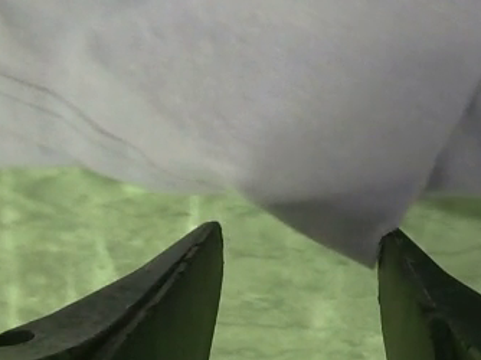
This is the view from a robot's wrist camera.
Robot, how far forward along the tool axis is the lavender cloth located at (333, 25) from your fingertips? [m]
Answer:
Looks like 0.032 m.
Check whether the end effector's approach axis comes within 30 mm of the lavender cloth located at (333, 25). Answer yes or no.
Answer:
No.
